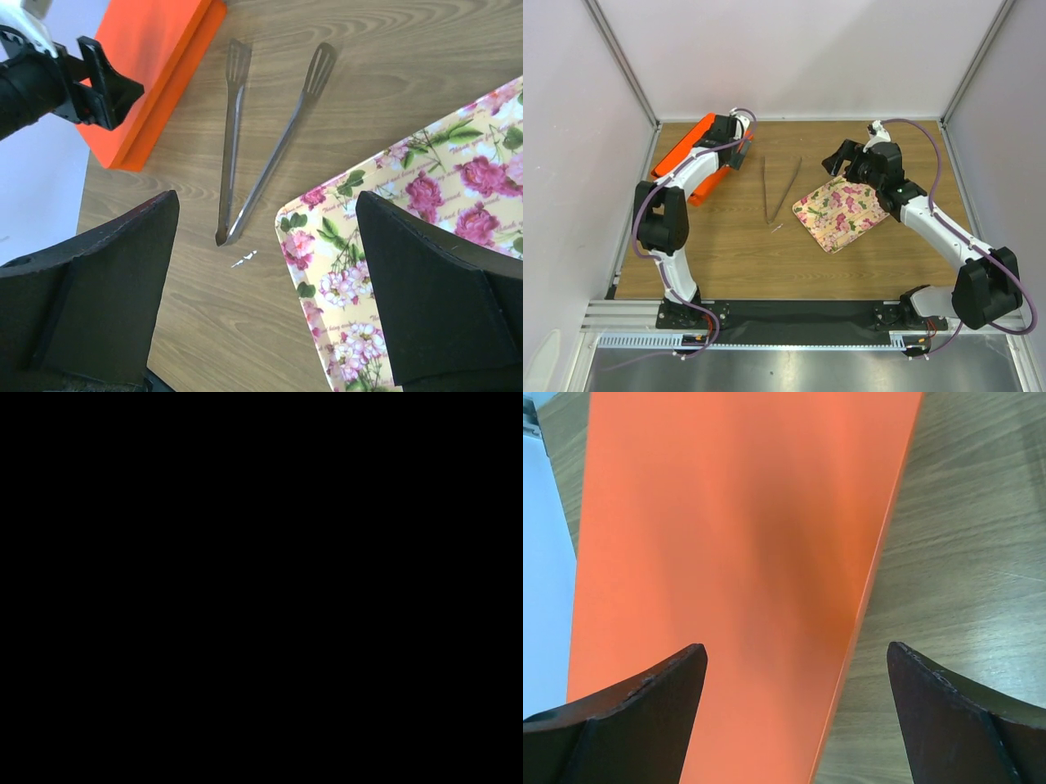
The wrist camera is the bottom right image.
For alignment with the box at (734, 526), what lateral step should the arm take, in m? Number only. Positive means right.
-0.034
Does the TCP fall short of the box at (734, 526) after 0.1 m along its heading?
no
